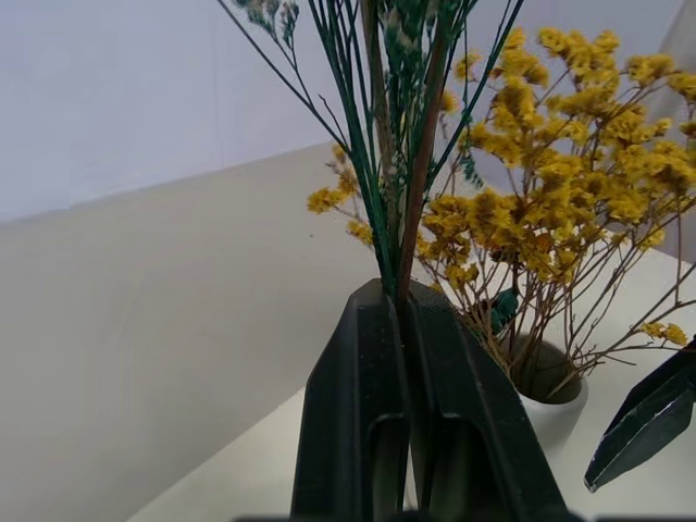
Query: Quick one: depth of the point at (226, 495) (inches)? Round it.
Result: Approximately 11 inches.
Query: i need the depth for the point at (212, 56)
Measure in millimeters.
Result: The point at (212, 56) sits about 557 millimeters away.
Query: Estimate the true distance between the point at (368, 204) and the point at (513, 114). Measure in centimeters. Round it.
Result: Best guess: 12 centimeters.
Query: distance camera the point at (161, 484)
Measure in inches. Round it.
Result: That's 11 inches.
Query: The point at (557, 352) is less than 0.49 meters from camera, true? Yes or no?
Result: Yes.
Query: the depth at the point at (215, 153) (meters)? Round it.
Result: Somewhere near 0.63 meters.
